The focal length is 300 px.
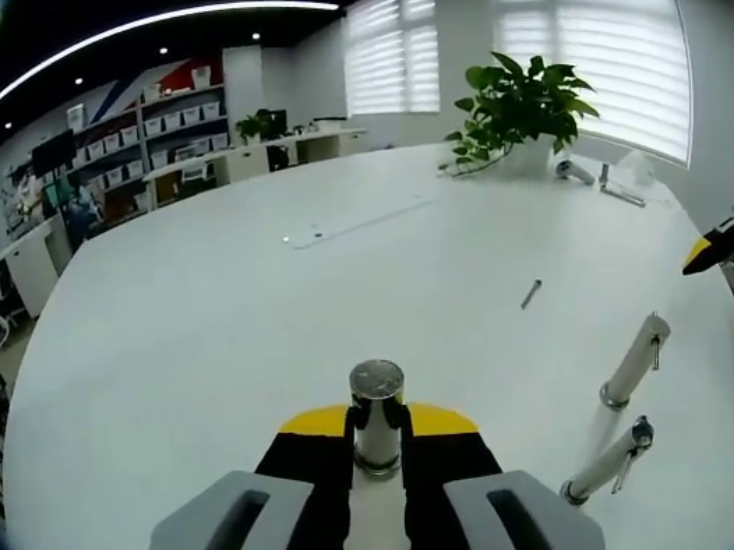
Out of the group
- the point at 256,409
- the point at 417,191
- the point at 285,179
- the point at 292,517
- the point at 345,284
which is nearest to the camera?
the point at 292,517

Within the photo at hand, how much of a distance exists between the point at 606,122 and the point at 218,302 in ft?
8.389

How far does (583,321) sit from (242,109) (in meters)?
5.361

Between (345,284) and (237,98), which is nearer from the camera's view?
(345,284)

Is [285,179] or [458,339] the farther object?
[285,179]

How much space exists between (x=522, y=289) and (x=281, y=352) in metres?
0.224

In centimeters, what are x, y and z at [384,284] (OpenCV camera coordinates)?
(1.7, 0.9, 28.2)

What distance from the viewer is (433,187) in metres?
0.585

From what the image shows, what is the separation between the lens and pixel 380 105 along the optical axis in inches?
130.31

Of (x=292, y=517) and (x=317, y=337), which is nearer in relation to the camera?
(x=292, y=517)

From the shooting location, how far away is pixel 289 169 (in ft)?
2.951

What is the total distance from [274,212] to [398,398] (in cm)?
46.0

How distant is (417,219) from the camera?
42.6 centimetres

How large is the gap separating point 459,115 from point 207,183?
346.5 centimetres

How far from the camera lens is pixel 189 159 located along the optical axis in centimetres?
262.5

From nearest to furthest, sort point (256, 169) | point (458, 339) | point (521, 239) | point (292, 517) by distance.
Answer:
point (292, 517)
point (458, 339)
point (521, 239)
point (256, 169)

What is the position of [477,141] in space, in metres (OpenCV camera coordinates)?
(0.281, -0.340, 0.664)

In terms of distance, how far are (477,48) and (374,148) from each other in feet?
6.358

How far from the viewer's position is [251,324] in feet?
0.785

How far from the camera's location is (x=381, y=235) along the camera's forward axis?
1.258 feet

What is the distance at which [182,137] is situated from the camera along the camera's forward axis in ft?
11.939

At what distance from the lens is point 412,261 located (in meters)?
0.318

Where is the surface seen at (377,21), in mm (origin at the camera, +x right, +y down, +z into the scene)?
(110, -3209, 2735)
